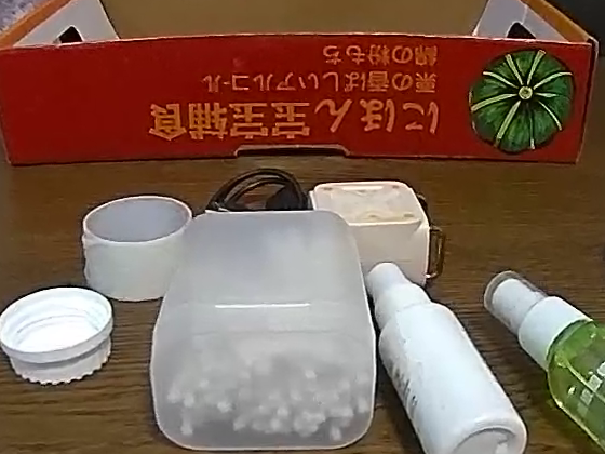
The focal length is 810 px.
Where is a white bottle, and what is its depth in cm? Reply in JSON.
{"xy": [464, 418], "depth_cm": 21.5}
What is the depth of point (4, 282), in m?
0.343
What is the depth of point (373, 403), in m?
0.239
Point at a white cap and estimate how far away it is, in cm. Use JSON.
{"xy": [536, 316], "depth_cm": 25.7}
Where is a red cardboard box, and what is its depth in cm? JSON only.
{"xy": [362, 62], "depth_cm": 40.1}
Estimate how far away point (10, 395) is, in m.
0.278
